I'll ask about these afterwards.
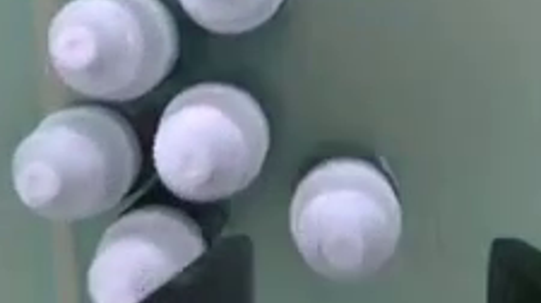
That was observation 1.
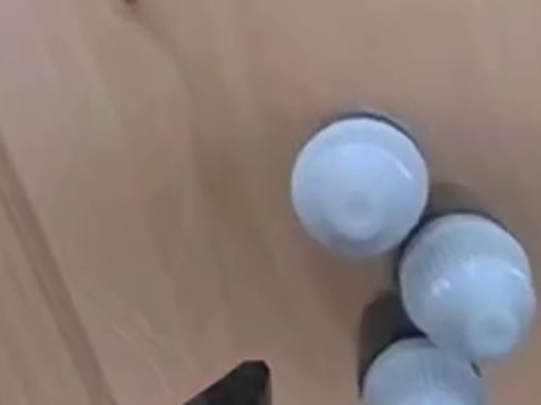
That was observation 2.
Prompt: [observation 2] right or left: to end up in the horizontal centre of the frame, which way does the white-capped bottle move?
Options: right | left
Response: left

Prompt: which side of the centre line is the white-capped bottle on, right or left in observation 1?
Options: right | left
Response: left

